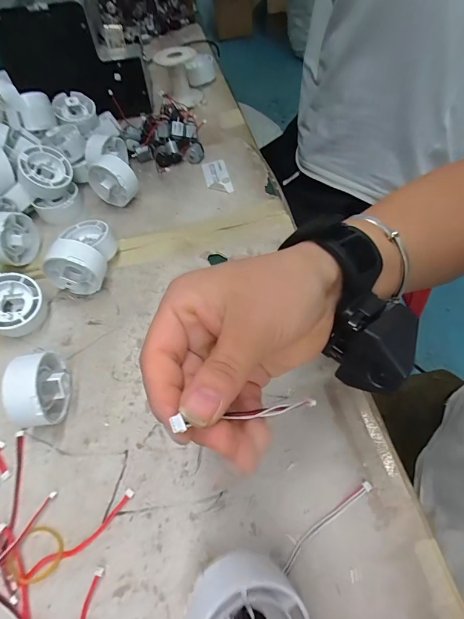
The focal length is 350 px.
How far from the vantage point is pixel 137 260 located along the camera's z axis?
0.37 meters

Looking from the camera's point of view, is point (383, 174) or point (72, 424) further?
point (383, 174)

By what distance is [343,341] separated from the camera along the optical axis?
19.5 cm

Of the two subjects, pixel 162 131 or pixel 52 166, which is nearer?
pixel 52 166

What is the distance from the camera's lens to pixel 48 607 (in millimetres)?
210

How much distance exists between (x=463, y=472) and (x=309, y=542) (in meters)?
0.19

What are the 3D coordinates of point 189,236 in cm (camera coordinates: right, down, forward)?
(-4.7, -8.0, 38.1)

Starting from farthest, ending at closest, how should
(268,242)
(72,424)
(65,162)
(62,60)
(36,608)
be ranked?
1. (62,60)
2. (65,162)
3. (268,242)
4. (72,424)
5. (36,608)

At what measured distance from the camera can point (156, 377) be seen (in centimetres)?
14.2

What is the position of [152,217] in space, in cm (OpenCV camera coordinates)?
(-9.4, -10.8, 40.9)

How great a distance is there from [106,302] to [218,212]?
0.16 m

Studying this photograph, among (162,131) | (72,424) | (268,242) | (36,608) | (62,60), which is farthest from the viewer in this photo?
(62,60)

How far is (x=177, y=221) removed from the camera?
40.0 centimetres

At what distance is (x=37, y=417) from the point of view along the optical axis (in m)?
0.24

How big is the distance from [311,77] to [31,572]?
31.43 inches

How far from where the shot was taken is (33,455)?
26.2 cm

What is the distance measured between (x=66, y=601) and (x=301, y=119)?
74.1cm

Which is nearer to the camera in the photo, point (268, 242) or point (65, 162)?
point (268, 242)

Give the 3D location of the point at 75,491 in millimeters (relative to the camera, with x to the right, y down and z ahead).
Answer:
(-111, 129, 246)

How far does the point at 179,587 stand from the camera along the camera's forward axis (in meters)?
0.21

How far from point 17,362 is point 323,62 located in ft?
2.23

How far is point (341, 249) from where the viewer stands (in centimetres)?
18.0

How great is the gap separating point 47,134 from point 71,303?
0.24m
